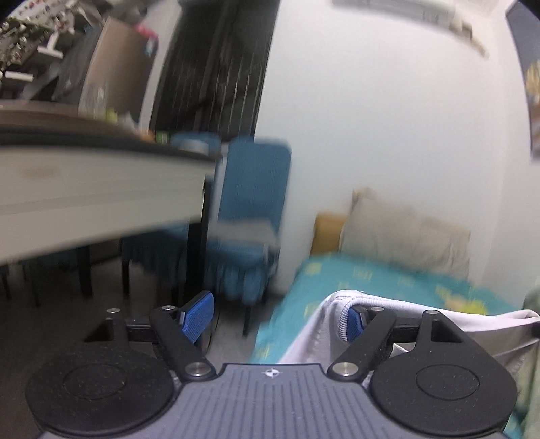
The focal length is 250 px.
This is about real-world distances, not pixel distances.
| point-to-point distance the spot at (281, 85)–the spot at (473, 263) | 5 feet |
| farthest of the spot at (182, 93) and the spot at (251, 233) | The spot at (182, 93) |
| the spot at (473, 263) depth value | 4 feet |
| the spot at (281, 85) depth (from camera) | 4 feet |
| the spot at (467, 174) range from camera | 3 feet |
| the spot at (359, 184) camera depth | 4 feet |
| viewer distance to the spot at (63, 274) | 4 feet |
